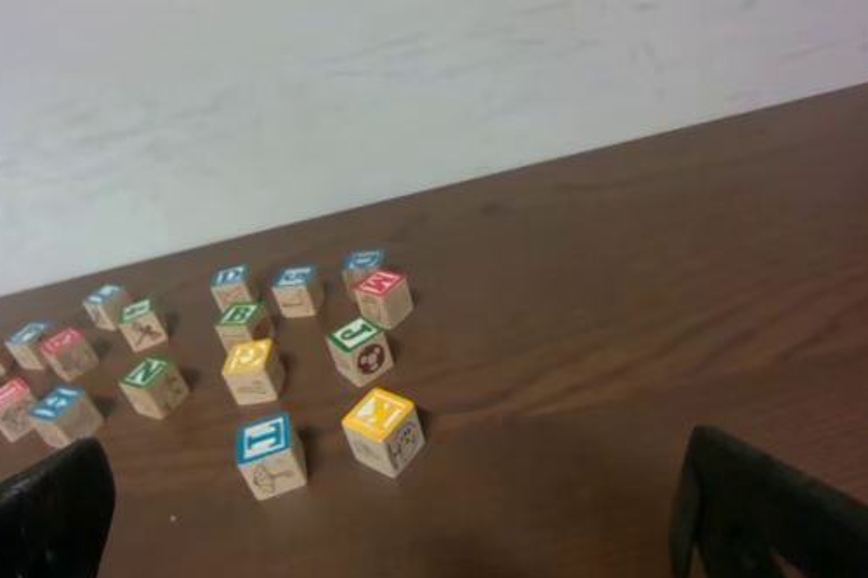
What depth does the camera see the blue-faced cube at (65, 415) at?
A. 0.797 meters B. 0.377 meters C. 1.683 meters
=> B
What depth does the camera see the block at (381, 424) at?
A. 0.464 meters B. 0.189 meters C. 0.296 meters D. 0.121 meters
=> C
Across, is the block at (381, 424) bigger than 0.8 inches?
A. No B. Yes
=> B
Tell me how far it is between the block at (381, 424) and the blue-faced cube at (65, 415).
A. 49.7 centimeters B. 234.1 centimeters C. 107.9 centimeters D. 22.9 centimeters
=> D
